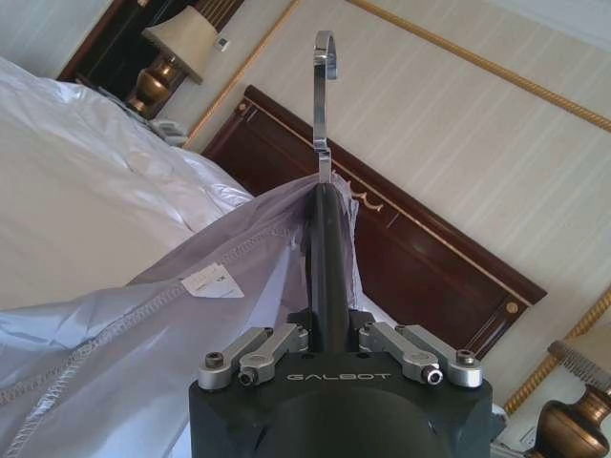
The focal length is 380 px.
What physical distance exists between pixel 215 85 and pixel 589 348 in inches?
97.54

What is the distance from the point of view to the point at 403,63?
82.75 inches

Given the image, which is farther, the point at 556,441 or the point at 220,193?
the point at 220,193

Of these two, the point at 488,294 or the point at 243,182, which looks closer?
the point at 488,294

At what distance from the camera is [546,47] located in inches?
72.91

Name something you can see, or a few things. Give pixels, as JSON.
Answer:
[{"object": "metal hook", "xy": [324, 68]}]

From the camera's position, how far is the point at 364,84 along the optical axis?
215.9cm

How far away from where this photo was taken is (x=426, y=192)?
1.925 metres

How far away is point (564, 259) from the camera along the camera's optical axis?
5.447 feet

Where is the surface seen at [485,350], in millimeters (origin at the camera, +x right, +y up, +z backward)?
(785, -515, -1648)

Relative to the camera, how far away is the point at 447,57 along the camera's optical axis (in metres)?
2.021

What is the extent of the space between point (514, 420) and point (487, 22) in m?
1.956

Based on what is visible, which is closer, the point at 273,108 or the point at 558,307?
the point at 558,307

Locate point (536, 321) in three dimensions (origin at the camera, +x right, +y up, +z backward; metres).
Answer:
(1.011, -0.386, -1.650)

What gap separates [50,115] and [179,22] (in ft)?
5.362

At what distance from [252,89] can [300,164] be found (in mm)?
613

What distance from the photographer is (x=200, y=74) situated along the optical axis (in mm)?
2415

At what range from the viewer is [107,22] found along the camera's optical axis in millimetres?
3095
